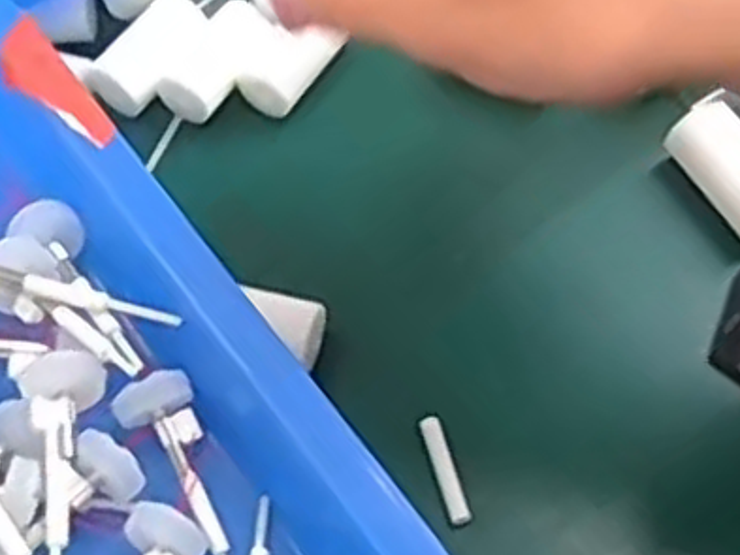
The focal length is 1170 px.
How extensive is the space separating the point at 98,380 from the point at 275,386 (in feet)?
0.149

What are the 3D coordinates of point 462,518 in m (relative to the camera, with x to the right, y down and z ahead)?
(0.024, 0.064, 0.307)

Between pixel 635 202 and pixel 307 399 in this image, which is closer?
pixel 307 399

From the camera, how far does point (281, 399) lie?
11.40 inches

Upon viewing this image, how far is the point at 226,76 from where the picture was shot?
0.377 metres

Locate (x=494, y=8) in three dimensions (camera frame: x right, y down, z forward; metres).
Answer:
(0.025, -0.054, 0.243)

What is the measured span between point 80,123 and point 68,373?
0.074 meters

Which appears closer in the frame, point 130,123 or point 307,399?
point 307,399

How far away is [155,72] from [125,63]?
0.011 metres

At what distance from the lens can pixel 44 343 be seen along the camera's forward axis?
12.21 inches

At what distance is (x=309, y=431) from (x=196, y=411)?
0.039 m

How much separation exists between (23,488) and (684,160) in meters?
0.217

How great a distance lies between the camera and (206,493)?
11.86 inches

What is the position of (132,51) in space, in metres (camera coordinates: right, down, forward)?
(-0.077, -0.073, 0.380)

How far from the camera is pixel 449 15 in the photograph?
24.8cm

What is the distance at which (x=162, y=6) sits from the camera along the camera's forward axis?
1.268ft

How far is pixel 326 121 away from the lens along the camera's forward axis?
1.265 ft

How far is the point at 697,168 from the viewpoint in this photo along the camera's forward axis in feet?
1.183

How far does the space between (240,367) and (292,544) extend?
0.049m

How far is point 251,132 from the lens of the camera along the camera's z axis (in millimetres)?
385
